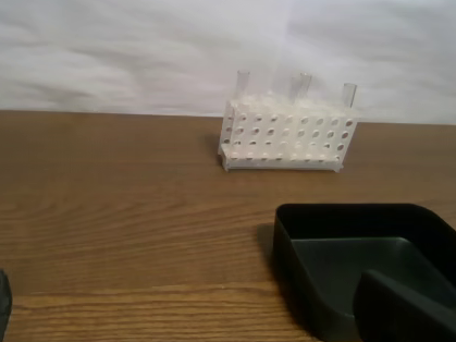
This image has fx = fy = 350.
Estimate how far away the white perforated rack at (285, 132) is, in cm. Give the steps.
Actual size ~ 18.2 cm
Edges: (223, 120), (356, 125)
Apparent size = sqrt((356 - 223)**2 + (125 - 120)**2) = 133 px
Depth = focal length * actual size / apparent size = 350 * 18.2 / 133 = 47.9 cm
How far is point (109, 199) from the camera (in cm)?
41.1
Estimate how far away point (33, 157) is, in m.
0.476
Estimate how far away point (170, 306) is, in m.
0.294
